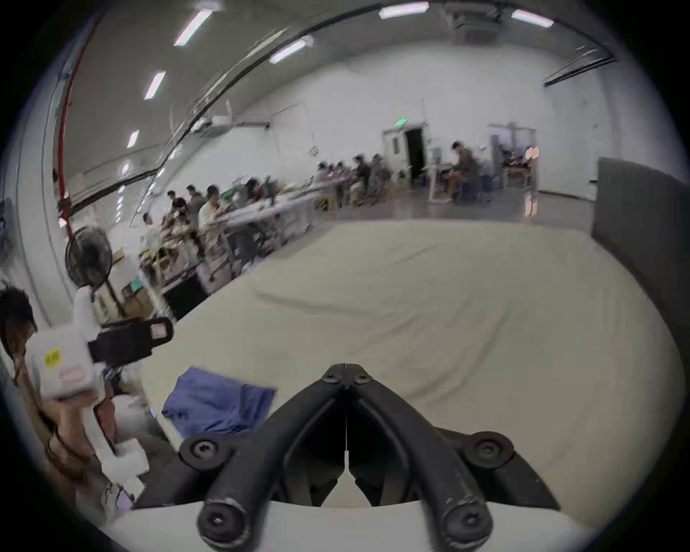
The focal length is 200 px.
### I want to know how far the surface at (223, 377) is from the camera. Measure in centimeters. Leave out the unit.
40.6

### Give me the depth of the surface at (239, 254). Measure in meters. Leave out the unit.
2.207

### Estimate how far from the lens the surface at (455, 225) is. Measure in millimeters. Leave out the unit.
1024

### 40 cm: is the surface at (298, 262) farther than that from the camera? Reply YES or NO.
YES

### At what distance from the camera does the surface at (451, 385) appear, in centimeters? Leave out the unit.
30.7

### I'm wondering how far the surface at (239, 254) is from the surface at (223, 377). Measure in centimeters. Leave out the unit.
209.7

